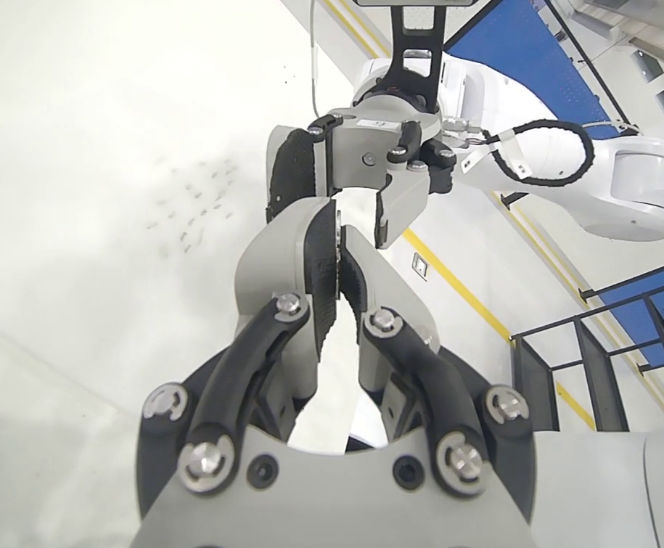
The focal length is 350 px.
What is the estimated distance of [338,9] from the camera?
250.6 centimetres

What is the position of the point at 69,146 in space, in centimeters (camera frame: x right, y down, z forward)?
(-18.1, -8.7, 22.7)

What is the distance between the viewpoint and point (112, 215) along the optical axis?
23.4 cm

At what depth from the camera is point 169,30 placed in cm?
32.7

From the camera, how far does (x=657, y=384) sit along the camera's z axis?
414.4 centimetres

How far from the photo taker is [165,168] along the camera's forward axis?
273 millimetres

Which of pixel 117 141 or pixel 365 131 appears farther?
pixel 117 141

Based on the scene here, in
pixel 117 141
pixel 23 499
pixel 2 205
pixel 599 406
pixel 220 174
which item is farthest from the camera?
pixel 599 406

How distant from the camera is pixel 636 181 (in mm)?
341

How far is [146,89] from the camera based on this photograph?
28.5 cm

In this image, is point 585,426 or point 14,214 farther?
point 585,426

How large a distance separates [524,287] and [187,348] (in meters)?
3.12

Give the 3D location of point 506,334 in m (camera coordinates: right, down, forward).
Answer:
(1.157, 0.400, 2.305)

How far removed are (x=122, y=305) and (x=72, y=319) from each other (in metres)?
0.03

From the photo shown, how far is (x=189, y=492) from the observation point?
0.199 ft

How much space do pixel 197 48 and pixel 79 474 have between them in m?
0.38

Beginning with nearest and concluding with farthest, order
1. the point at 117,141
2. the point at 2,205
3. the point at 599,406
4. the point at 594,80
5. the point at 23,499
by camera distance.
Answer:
1. the point at 23,499
2. the point at 2,205
3. the point at 117,141
4. the point at 599,406
5. the point at 594,80

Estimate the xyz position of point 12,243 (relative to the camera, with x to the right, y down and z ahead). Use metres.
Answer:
(-0.180, -0.016, 0.190)

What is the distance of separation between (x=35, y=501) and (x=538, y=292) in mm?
3476

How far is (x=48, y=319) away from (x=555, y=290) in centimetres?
398.7

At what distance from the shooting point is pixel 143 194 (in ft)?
0.83

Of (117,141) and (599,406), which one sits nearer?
(117,141)

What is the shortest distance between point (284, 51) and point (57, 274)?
43.3 cm
